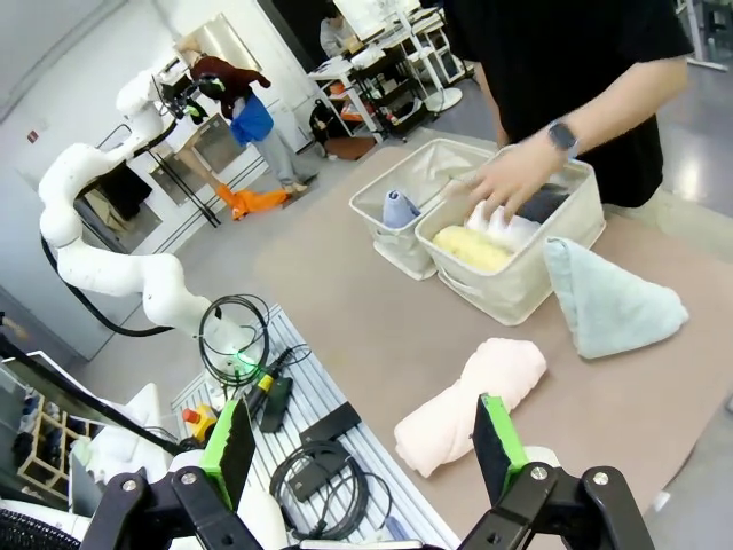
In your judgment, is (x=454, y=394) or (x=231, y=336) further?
(x=231, y=336)

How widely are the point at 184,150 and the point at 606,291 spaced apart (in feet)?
13.22

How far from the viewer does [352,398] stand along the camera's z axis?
0.73 m

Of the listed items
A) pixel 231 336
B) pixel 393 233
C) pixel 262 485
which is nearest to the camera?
pixel 393 233

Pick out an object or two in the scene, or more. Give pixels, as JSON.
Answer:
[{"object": "pale pink roll", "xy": [472, 401]}]

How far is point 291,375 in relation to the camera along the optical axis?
3.511 feet

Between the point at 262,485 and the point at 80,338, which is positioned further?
the point at 80,338

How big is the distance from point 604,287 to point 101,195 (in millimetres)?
4332

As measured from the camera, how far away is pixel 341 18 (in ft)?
10.44

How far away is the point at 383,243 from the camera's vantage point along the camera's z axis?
3.058 ft

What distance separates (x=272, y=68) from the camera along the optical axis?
4.04 metres

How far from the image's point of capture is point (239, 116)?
9.502ft

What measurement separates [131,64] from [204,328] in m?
3.78

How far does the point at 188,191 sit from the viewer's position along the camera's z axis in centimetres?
406.7

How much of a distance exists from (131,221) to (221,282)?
58.65 inches

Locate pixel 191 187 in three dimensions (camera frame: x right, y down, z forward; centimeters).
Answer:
(-188.3, -104.0, 411.4)

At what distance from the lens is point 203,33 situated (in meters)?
3.50

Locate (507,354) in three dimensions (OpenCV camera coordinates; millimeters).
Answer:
(198, 99, 557)
